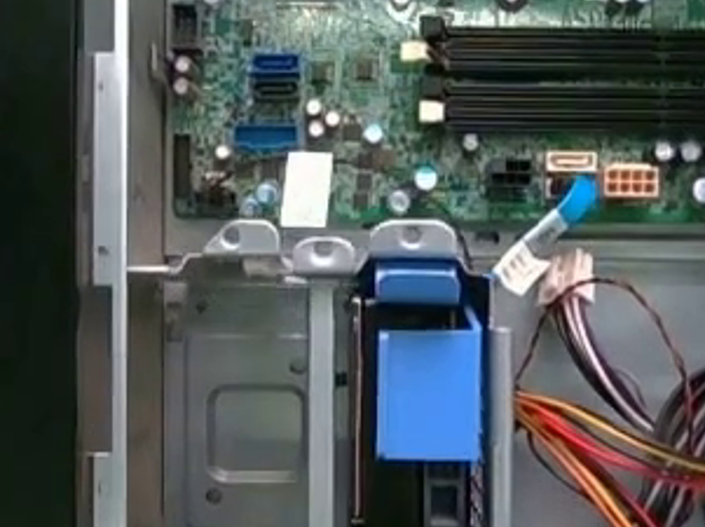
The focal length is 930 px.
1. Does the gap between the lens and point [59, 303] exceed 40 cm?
no
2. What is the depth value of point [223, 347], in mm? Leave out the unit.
343
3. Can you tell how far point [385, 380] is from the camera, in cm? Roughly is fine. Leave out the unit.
19
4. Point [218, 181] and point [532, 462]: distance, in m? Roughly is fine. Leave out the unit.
0.15
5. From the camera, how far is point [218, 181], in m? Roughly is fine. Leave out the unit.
0.32
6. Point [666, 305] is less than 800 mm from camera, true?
yes
